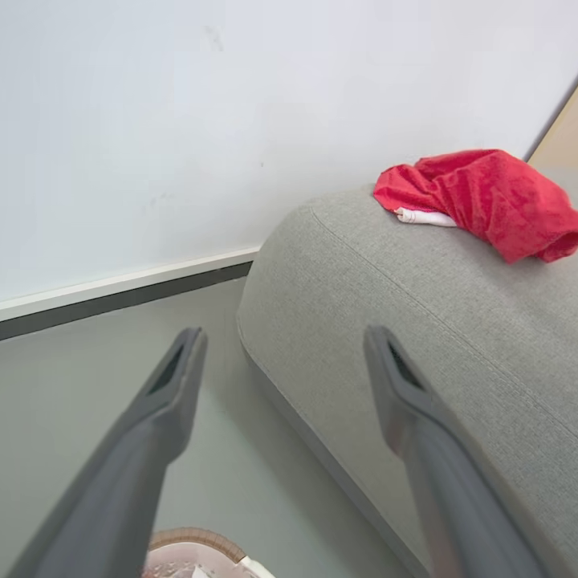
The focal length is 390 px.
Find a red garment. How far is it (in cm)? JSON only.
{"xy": [478, 185], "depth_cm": 42.1}
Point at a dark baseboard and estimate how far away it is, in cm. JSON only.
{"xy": [22, 327], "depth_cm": 59.9}
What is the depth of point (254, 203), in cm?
74.8
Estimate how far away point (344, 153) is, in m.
0.816
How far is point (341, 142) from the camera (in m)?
0.784
